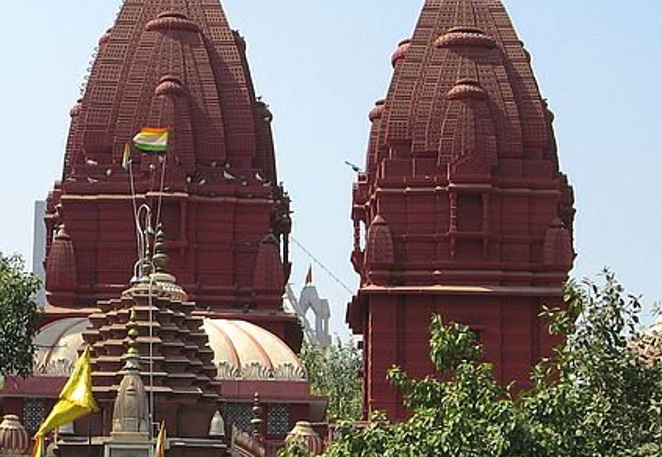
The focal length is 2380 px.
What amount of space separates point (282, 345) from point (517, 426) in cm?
2463

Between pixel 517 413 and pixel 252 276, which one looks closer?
pixel 517 413

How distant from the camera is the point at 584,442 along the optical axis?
103ft

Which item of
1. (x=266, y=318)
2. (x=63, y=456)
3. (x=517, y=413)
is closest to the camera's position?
(x=517, y=413)

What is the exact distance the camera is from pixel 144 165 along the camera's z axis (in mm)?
62352

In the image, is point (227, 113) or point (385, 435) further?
point (227, 113)

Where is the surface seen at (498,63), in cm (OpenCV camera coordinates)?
(443, -437, 6360)

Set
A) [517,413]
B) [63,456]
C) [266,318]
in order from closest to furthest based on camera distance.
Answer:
1. [517,413]
2. [63,456]
3. [266,318]

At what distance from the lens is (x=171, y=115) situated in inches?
2442

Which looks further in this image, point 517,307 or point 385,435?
point 517,307

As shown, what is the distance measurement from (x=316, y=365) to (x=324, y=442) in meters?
26.7

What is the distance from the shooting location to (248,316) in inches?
2375

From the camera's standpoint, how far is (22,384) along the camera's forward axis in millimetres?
50286

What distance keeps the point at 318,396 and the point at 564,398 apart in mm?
21433

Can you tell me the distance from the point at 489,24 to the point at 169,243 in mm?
11192

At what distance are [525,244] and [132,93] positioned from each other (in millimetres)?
11031

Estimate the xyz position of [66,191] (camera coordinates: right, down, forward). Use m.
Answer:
(-6.92, -0.97, 62.16)

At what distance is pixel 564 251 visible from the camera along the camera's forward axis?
61264mm

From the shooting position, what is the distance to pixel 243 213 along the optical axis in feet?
205

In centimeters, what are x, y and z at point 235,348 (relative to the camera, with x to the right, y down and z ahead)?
(-214, 268, 5340)

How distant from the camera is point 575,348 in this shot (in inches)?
1321

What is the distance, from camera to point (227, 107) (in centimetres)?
6388

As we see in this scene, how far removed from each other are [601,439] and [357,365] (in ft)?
158
